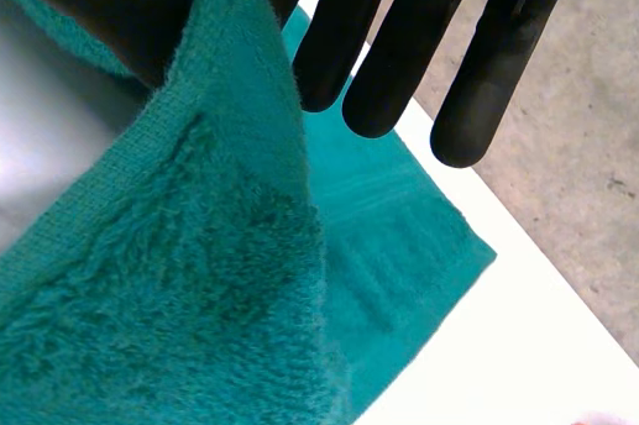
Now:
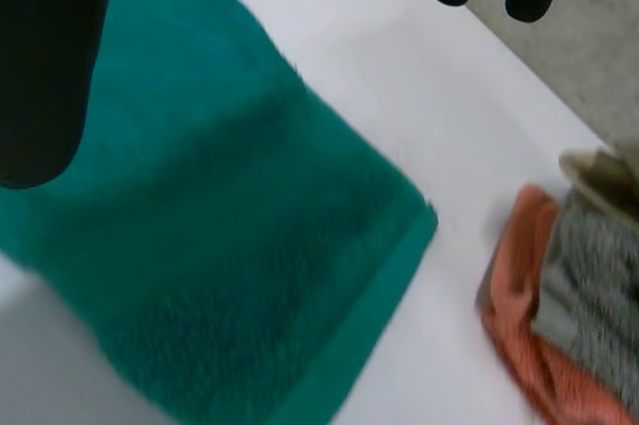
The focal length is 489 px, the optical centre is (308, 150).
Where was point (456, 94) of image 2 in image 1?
[483, 284]
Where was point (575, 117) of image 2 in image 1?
[587, 310]
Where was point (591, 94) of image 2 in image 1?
[605, 285]
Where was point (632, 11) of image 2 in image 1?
out of view
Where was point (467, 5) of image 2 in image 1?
[474, 167]
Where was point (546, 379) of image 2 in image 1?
out of view
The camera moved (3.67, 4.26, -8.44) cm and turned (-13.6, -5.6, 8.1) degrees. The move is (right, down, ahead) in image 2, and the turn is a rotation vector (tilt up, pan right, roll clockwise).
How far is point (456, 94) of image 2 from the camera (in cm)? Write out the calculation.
Match in image 1: (483, 284)
Lens distortion: small
With the camera's turn undone = (483, 284) rotated by (13.6, 5.6, -8.1) degrees = (542, 139)
Parallax in x = 542 - 456 = 86 px
Pixels from centre = 542 - 308 = 234 px
Depth = (focal length × move right - pixels from centre × move ahead) / parallax = (489 × 3.67 - 234 × (-8.44)) / 86 = (1794.63 - (-1974.96)) / 86 = 3769.59 / 86 = 43.8 cm
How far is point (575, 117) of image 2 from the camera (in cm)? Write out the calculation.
Match in image 1: (587, 310)
Lens distortion: small
With the camera's turn undone = (587, 310) rotated by (13.6, 5.6, -8.1) degrees = (654, 151)
Parallax in x = 654 - 575 = 79 px
Pixels from centre = 654 - 308 = 346 px
Depth = (focal length × move right - pixels from centre × move ahead) / parallax = (489 × 3.67 - 346 × (-8.44)) / 79 = (1794.63 - (-2920.24)) / 79 = 4714.87 / 79 = 59.7 cm
